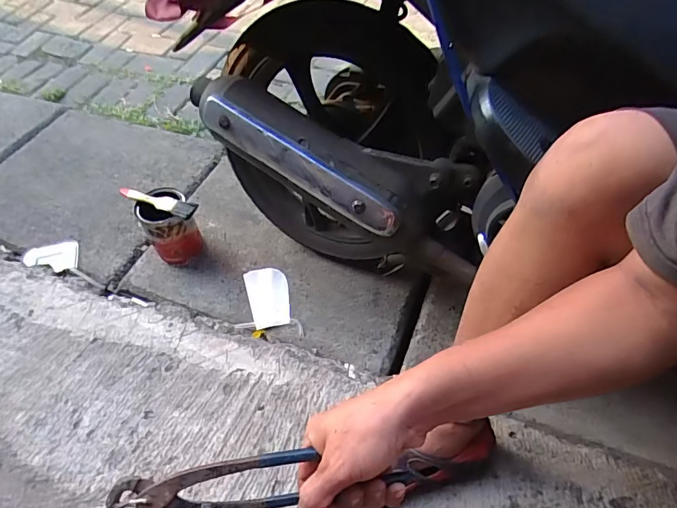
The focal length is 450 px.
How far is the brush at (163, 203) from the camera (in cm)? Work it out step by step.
Edge pixels: (120, 192), (194, 212)
Actual size across the line of sight ≈ 15.1 cm
Size in the image = √((194 − 120)² + (212 − 192)²) = 77 px
Distance from the camera = focal length × actual size / size in the image = 450 × 15.1 / 77 = 88.2 cm
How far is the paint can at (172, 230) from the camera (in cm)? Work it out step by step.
Edge pixels: (150, 190), (189, 262)
Actual size across the line of sight ≈ 16.9 cm
Size in the image = √((189 − 150)² + (262 − 190)²) = 82 px
Distance from the camera = focal length × actual size / size in the image = 450 × 16.9 / 82 = 92.7 cm
